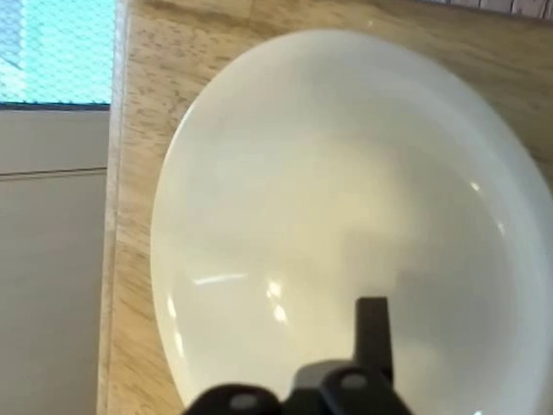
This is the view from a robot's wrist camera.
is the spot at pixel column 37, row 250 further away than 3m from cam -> No.
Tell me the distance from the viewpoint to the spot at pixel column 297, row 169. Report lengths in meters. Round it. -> 0.19m.
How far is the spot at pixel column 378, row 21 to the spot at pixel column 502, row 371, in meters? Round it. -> 0.10m.
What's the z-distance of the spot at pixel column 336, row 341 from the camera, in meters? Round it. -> 0.20m.
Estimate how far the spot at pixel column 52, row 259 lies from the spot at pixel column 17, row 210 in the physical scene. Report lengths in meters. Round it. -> 0.12m.
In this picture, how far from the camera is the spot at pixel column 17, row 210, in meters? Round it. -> 1.27m.
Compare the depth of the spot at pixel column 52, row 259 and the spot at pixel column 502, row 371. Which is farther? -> The spot at pixel column 52, row 259.
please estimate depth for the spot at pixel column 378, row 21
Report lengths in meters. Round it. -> 0.19m.
